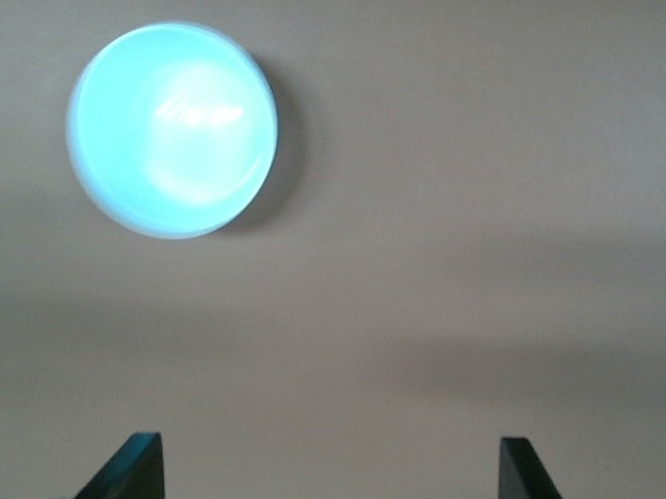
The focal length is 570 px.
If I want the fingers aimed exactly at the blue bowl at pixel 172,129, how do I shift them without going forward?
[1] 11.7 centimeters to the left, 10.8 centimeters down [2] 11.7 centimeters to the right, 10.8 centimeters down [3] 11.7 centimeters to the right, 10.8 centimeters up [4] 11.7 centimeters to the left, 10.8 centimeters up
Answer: 4
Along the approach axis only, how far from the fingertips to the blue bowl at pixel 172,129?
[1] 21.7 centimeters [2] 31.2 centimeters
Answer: 1
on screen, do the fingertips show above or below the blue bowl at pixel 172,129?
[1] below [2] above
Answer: 1
